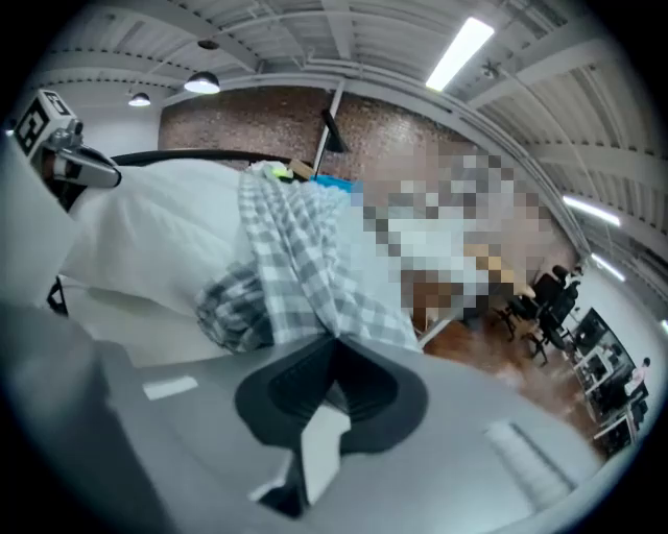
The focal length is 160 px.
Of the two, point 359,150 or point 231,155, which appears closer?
point 231,155

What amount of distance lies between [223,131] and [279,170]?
3622 millimetres

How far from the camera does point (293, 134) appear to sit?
235.6cm

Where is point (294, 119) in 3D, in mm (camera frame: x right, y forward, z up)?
(-747, 2223, 2543)

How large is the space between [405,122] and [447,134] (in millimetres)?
747

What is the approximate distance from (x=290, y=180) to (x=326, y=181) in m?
0.303

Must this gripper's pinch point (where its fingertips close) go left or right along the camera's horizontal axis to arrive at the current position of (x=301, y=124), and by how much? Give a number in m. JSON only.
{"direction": "left", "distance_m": 0.621}

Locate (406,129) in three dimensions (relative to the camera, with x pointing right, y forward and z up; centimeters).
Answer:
(115.5, 201.9, 214.9)

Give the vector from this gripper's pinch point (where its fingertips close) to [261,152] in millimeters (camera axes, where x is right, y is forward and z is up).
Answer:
(-1477, 2486, 2188)

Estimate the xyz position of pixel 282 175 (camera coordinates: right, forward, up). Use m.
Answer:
(-0.288, 0.758, 0.452)

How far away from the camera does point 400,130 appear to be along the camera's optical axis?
2.051m

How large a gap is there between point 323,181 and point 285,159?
1.234 meters

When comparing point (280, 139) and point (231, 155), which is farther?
point (280, 139)

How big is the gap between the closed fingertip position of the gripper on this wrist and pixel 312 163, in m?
3.091

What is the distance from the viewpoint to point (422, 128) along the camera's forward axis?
195.0 centimetres

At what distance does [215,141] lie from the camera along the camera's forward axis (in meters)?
2.542

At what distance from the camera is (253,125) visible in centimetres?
233.5

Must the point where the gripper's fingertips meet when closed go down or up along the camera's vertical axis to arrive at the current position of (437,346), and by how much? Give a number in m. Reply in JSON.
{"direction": "down", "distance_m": 0.715}

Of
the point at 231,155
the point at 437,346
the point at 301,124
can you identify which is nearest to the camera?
the point at 231,155

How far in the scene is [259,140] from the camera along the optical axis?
2.475 meters

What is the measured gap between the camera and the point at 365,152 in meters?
2.333

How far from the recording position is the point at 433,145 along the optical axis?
2.035 metres

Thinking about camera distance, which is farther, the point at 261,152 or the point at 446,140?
the point at 261,152

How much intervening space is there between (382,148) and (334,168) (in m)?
0.889

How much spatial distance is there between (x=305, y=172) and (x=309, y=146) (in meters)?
1.971

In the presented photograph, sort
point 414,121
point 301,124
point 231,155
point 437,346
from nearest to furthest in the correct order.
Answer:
1. point 231,155
2. point 437,346
3. point 414,121
4. point 301,124

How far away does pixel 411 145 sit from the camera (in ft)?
6.968
